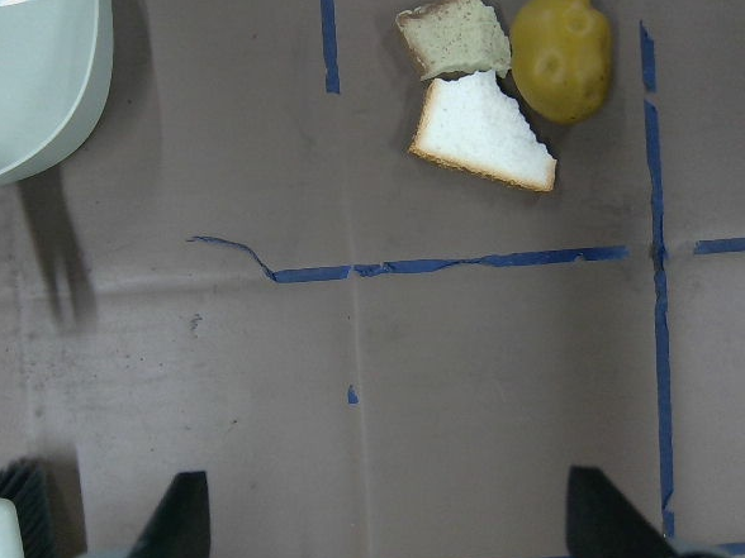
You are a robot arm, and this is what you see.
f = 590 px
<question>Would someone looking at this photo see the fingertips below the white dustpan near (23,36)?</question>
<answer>Yes.</answer>
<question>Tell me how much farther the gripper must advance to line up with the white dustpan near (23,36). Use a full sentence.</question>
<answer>Moving straight along its axis, the tool tip reaches the level of the white dustpan near (23,36) after 29.8 cm.</answer>
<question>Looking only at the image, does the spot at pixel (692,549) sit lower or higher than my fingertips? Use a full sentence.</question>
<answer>In the image, the spot at pixel (692,549) appears lower than the fingertips.</answer>
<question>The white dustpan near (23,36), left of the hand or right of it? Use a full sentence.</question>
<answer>The side of the gripper that the white dustpan near (23,36) is on is the left.</answer>
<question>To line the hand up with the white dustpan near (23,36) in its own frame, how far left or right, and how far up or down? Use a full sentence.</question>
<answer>The in-plane displacement from the gripper axis to the white dustpan near (23,36) amounts to 24.9 cm to the left and 20.0 cm up.</answer>
